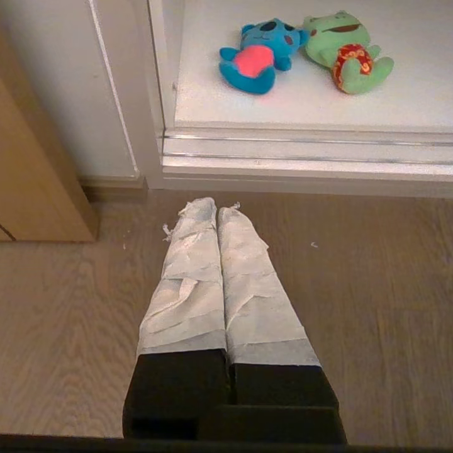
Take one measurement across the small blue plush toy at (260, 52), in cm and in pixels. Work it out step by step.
Real size ≈ 16.2 cm
Edge pixels: (230, 84), (288, 24)
Size in the image = √((288 − 230)² + (84 − 24)²) = 83 px
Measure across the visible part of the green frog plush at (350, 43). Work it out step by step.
Real size ≈ 10.5 cm
Edge pixels: (326, 66), (365, 29)
Size in the image = √((365 − 326)² + (66 − 29)²) = 54 px
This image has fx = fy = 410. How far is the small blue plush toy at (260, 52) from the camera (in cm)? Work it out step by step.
Depth = focal length × real size ÷ size in the image = 410 × 16.2 ÷ 83 = 80.0 cm
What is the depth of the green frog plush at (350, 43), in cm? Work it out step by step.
Depth = focal length × real size ÷ size in the image = 410 × 10.5 ÷ 54 = 79.7 cm
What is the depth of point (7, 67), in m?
0.418
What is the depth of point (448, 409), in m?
0.652
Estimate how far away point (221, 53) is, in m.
0.850
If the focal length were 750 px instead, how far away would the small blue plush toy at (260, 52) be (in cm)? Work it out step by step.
Depth = focal length × real size ÷ size in the image = 750 × 16.2 ÷ 83 = 146.4 cm
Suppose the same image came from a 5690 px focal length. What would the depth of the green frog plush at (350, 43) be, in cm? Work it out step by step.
Depth = focal length × real size ÷ size in the image = 5690 × 10.5 ÷ 54 = 1106.4 cm
